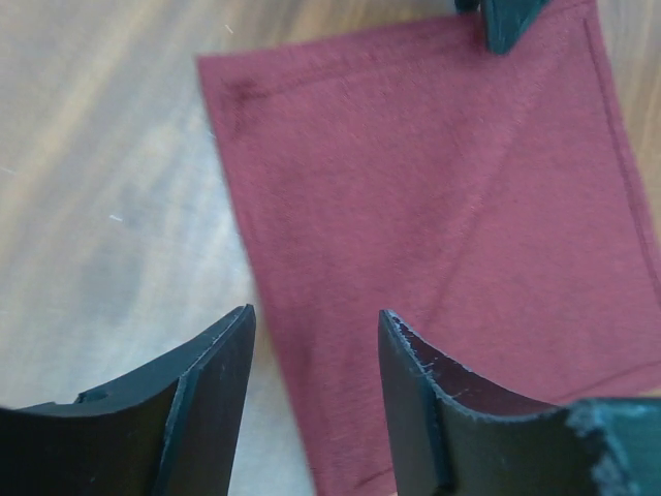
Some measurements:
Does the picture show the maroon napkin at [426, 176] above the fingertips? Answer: Yes.
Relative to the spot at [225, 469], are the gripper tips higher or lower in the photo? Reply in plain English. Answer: The gripper tips are higher in the photo.
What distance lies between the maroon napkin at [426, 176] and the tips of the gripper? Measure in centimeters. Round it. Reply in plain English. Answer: From the fingertips, the distance to the maroon napkin comes to 13cm.
